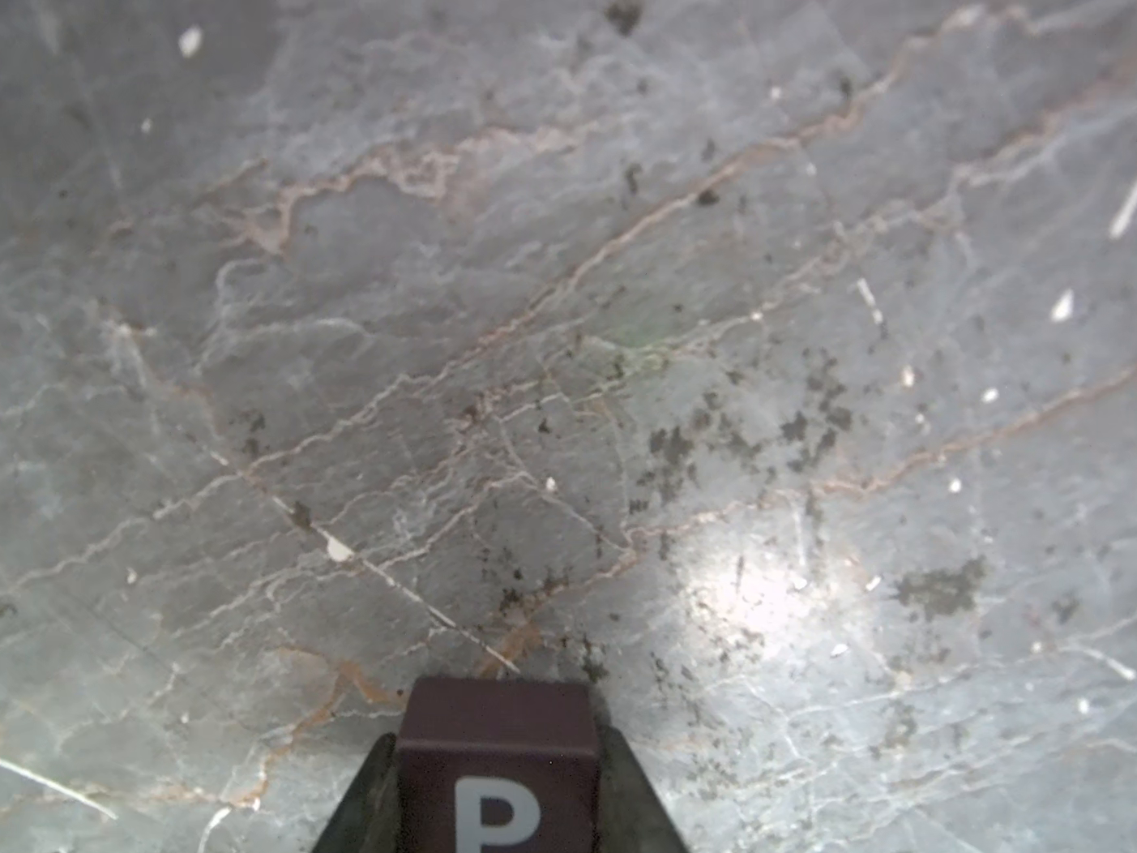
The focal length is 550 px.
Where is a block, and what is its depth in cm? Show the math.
Location: (497, 743)
Edges: (400, 782), (595, 795)
Apparent size = √((595 - 400)² + (795 - 782)²) = 195 px
Actual size ≈ 3.0 cm
Depth = focal length × actual size / apparent size = 550 × 3.0 / 195 = 8.5 cm
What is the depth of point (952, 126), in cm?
6.7
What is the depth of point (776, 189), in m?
0.070
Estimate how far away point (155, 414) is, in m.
0.085
